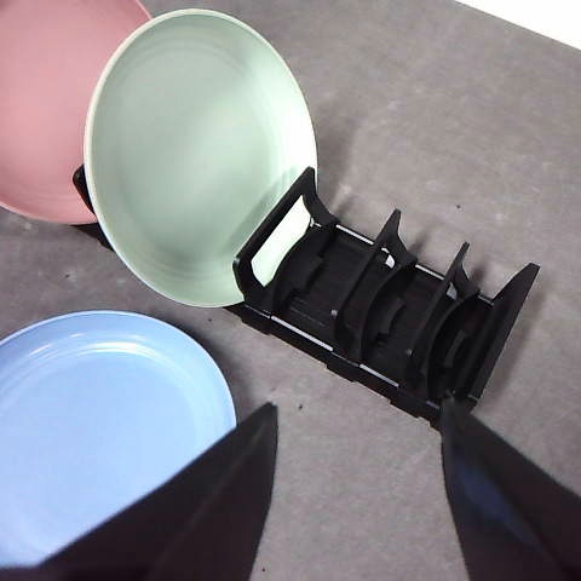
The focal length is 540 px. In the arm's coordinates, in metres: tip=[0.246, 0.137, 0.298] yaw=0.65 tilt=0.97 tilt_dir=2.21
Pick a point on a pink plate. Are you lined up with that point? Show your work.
Pink plate: pixel (35, 55)
Spot straight below the gripper: (342, 577)
Error right in the picture ≈ -0.242 m
Error up in the picture ≈ 0.330 m
Picture right, in the arm's axes = (cos(yaw), sin(yaw)) = (cos(0.65), sin(0.65)) = (0.796, 0.605)
Picture up, in the arm's axes = (-sin(yaw), cos(yaw)) = (-0.605, 0.796)
Move = error right × picture right + error up × picture up = -0.242 × (0.796, 0.605) + 0.330 × (-0.605, 0.796) = (-0.392, 0.116) m
Target = tip + move = (0.246, 0.137) + (-0.392, 0.116) = (-0.146, 0.253) m
Length of the move = √((-0.392)² + 0.116²) = 0.409 m
Lined up (within 0.02 m)? 0.409 ≥ 0.02, so no
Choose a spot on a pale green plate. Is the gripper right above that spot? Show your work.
Pale green plate: pixel (199, 132)
Spot straight below the gripper: (342, 577)
Error right in the picture ≈ -0.112 m
Error up in the picture ≈ 0.270 m
Picture right, in the arm's axes = (cos(yaw), sin(yaw)) = (cos(0.65), sin(0.65)) = (0.796, 0.605)
Picture up, in the arm's axes = (-sin(yaw), cos(yaw)) = (-0.605, 0.796)
Move = error right × picture right + error up × picture up = -0.112 × (0.796, 0.605) + 0.270 × (-0.605, 0.796) = (-0.253, 0.147) m
Target = tip + move = (0.246, 0.137) + (-0.253, 0.147) = (-0.007, 0.284) m
Length of the move = √((-0.253)² + 0.147²) = 0.293 m
Lined up (within 0.02 m)? 0.293 ≥ 0.02, so no
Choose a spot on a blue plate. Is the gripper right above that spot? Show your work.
Blue plate: pixel (88, 406)
Spot straight below the gripper: (342, 577)
Error right in the picture ≈ -0.182 m
Error up in the picture ≈ 0.103 m
Picture right, in the arm's axes = (cos(yaw), sin(yaw)) = (cos(0.65), sin(0.65)) = (0.796, 0.605)
Picture up, in the arm's axes = (-sin(yaw), cos(yaw)) = (-0.605, 0.796)
Move = error right × picture right + error up × picture up = -0.182 × (0.796, 0.605) + 0.103 × (-0.605, 0.796) = (-0.207, -0.028) m
Target = tip + move = (0.246, 0.137) + (-0.207, -0.028) = (0.039, 0.109) m
Length of the move = √((-0.207)² + (-0.028)²) = 0.209 m
Lined up (within 0.02 m)? 0.209 ≥ 0.02, so no
